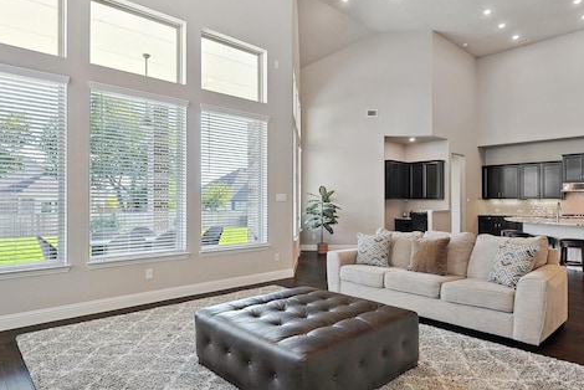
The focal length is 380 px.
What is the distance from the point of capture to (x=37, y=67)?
392cm

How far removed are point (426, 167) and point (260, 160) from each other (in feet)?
18.2

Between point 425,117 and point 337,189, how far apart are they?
2.67 meters

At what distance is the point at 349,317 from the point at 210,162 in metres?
3.38

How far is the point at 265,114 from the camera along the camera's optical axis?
588 centimetres

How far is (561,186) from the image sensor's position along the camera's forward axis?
31.2ft

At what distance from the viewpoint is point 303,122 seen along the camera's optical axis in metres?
10.2

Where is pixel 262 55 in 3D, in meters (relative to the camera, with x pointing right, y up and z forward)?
(-0.45, 2.15, 5.94)

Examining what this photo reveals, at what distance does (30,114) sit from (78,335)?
222 cm

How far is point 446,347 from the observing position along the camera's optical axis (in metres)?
3.15

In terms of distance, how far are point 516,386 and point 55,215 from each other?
4355 millimetres

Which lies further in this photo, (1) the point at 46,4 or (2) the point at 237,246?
(2) the point at 237,246

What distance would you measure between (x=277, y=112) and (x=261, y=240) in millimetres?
2015

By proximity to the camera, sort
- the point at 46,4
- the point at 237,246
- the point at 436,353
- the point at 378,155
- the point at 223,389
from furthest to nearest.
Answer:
1. the point at 378,155
2. the point at 237,246
3. the point at 46,4
4. the point at 436,353
5. the point at 223,389

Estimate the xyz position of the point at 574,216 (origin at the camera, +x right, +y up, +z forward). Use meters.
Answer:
(6.99, -0.54, 9.36)

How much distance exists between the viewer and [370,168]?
30.2 feet

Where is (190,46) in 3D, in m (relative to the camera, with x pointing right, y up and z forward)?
(-1.32, 1.94, 5.06)

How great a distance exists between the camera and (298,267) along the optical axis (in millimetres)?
7093

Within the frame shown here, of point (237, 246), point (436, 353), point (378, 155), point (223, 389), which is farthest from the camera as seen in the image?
point (378, 155)

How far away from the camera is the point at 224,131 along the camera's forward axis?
5449mm

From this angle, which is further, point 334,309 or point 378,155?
point 378,155

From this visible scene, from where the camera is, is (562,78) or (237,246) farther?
(562,78)

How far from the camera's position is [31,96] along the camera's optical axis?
12.8ft
